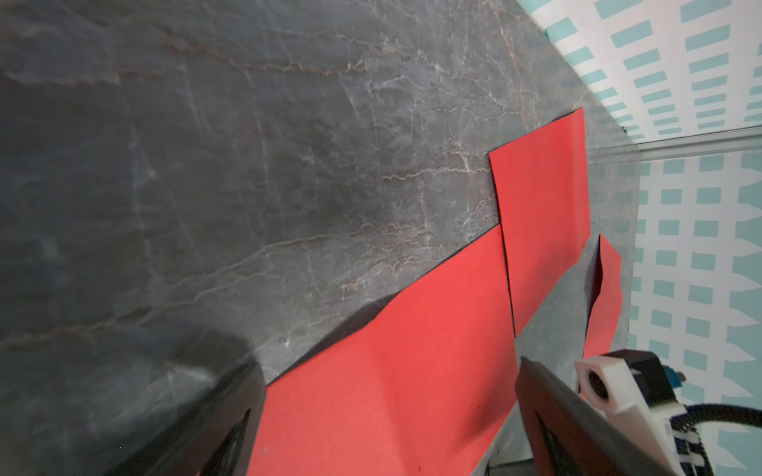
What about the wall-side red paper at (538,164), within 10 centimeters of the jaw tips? No
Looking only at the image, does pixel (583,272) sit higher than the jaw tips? Yes
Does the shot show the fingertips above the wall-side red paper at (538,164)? No
